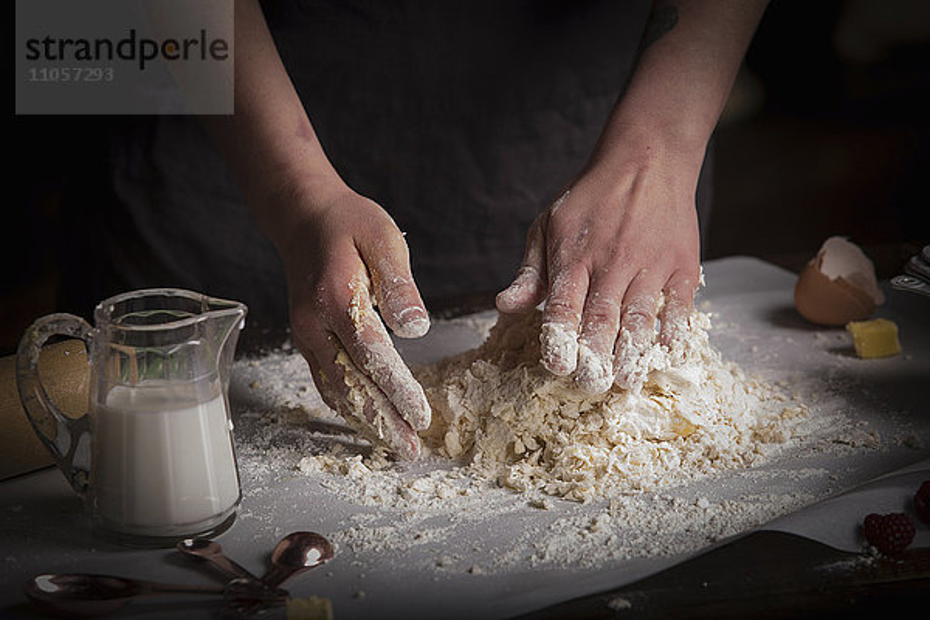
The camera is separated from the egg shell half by 1042 millimeters.
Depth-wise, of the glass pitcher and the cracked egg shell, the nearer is the glass pitcher.
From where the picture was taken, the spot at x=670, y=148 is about 940 millimeters away.
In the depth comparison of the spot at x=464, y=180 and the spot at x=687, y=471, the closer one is the spot at x=687, y=471.
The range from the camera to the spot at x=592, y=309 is 856 millimeters.
